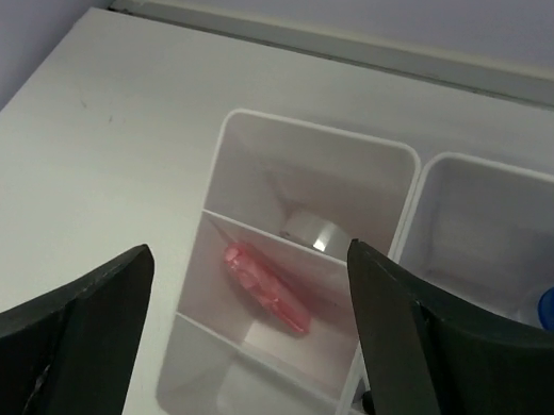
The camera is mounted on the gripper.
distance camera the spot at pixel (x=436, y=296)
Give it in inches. 3.8 inches
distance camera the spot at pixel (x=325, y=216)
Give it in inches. 9.6 inches
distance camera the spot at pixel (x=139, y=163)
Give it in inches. 15.7 inches
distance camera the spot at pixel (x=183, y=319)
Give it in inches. 8.5 inches
